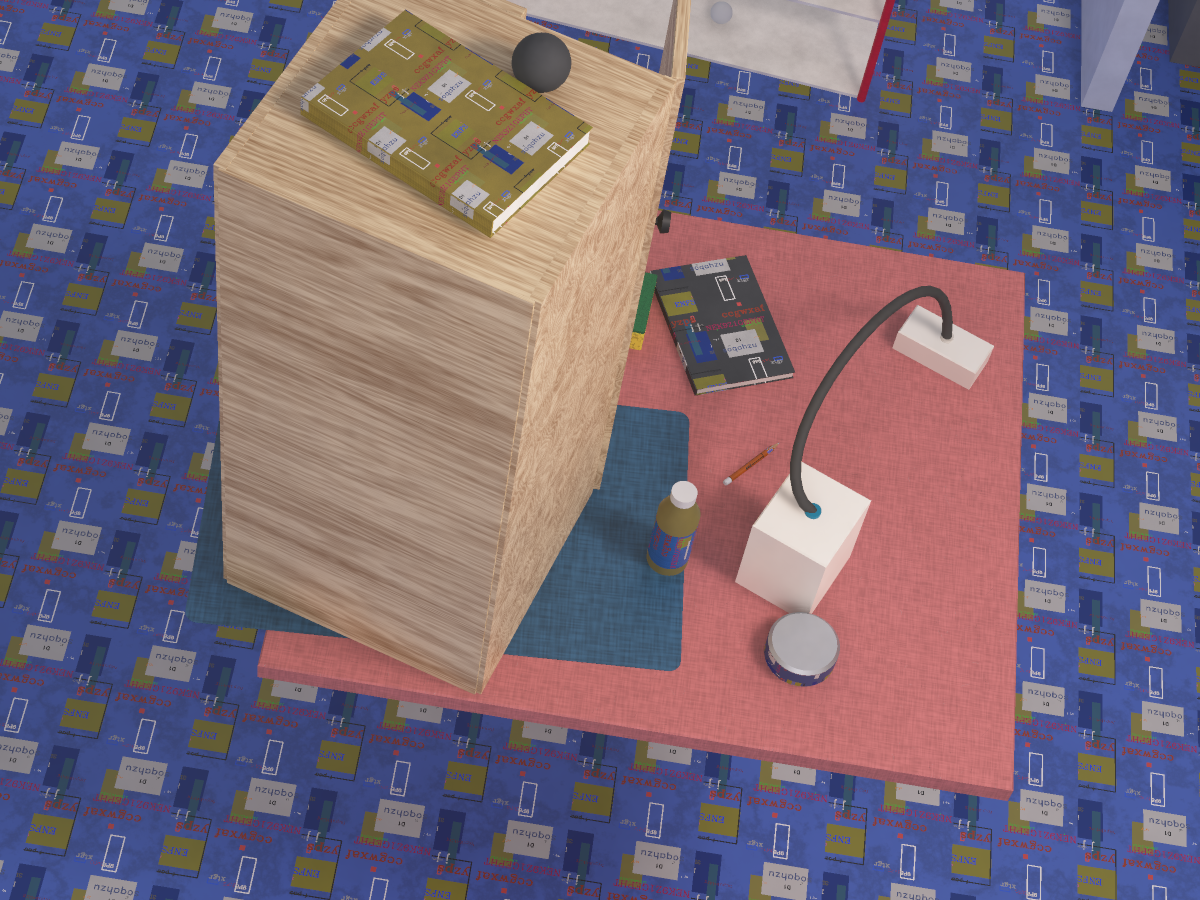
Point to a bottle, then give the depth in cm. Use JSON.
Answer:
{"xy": [674, 530], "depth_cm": 275.2}

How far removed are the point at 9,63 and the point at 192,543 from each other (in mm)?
1087

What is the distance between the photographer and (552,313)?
2190 mm

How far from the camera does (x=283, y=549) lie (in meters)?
2.642

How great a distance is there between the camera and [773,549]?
2.745m

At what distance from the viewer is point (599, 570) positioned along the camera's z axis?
9.268ft

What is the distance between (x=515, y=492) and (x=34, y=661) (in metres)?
1.479

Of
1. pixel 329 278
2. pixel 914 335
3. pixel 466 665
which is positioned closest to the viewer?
pixel 329 278

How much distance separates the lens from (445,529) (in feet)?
8.102

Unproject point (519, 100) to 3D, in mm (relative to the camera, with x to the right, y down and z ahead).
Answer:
(-76, -328, 2229)

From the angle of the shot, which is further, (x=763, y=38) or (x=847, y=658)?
(x=763, y=38)

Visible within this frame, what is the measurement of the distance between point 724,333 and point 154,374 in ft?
4.199

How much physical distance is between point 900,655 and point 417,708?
106.5 centimetres

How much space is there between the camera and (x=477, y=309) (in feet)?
7.098

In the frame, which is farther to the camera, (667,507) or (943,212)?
(943,212)

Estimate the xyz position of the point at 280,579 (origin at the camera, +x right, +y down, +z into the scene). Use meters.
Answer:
(-0.363, 0.147, 2.697)

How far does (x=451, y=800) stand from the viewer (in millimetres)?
3565

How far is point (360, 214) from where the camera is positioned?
215.9 cm

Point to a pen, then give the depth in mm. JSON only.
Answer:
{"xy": [750, 464], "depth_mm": 2930}
